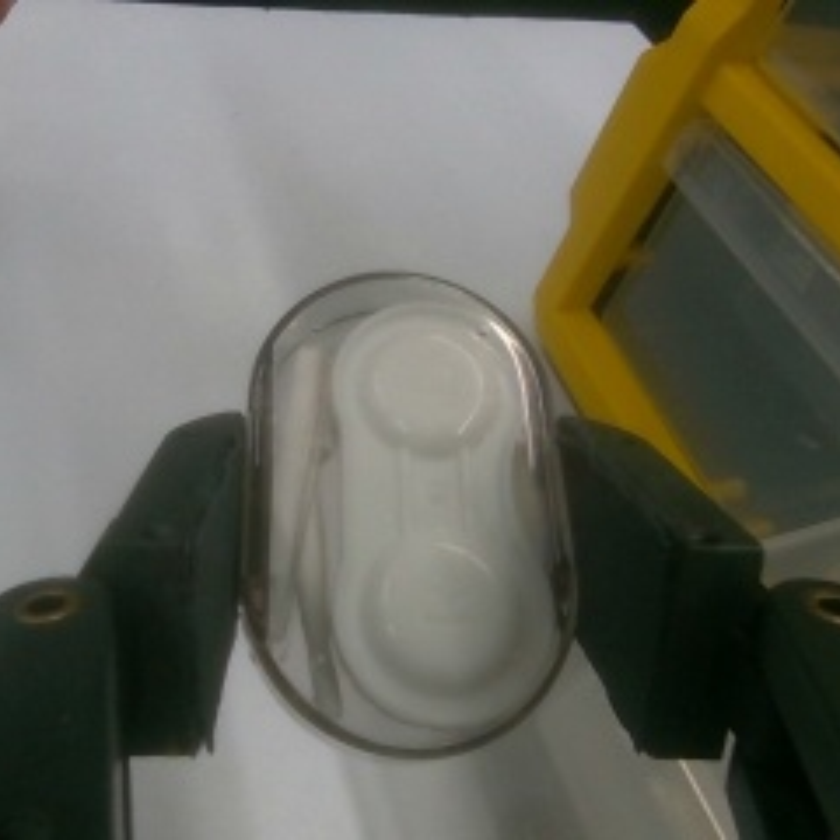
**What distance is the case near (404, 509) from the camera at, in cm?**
8.1

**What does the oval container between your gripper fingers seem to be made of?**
It seems to be made of clear plastic.

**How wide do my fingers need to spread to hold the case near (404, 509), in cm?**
3.6

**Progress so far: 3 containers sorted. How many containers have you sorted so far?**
3 containers.

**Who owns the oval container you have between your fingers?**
I can't tell from the photo.

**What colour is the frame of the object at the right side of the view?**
The frame is yellow.

